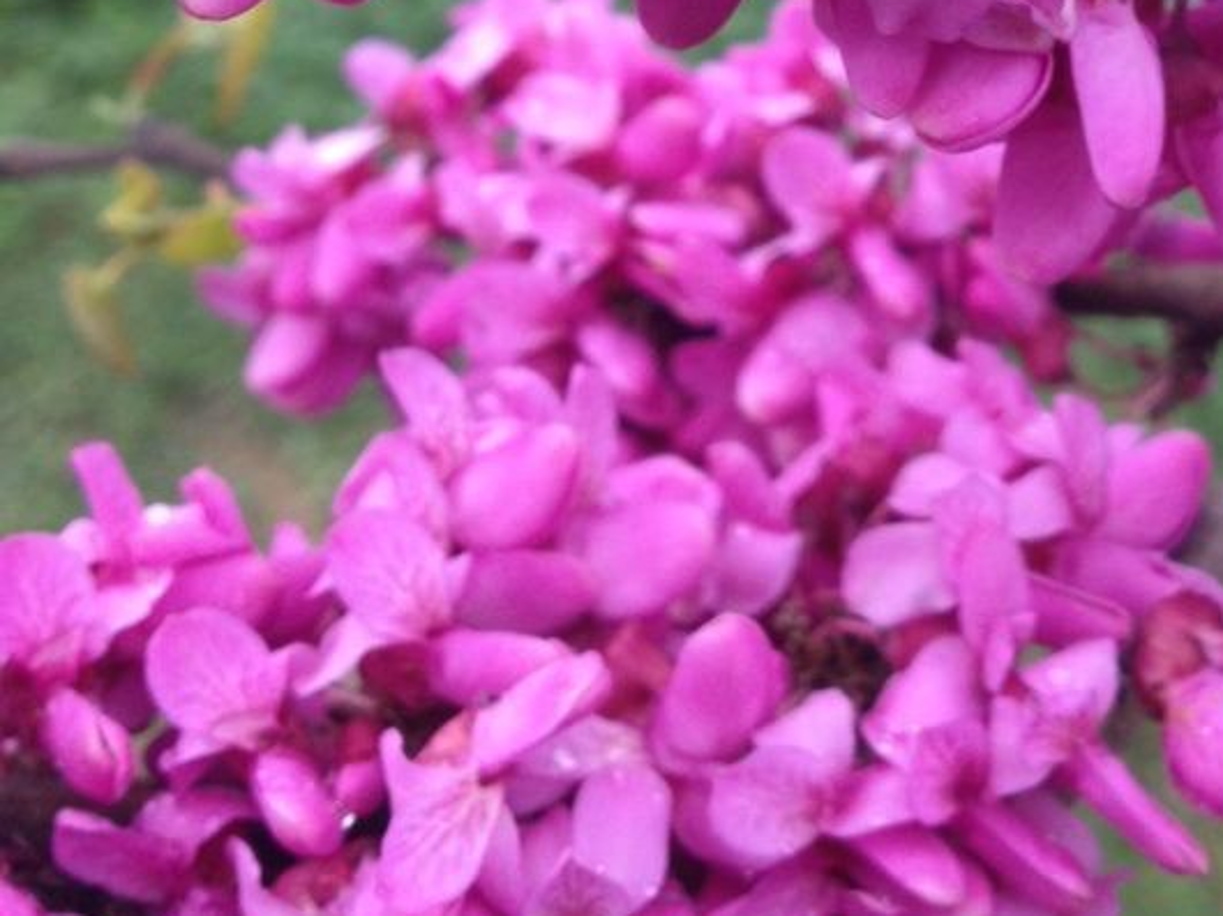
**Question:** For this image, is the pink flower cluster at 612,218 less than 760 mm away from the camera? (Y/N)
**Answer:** Y

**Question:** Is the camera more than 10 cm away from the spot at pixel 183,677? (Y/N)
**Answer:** Y

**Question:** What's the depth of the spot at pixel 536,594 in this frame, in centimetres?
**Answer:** 28.7 cm

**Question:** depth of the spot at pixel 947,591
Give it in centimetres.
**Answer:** 29.5 cm

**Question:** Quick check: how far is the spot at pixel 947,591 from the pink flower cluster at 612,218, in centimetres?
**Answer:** 6.0 cm

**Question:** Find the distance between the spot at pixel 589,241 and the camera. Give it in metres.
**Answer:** 0.336 m

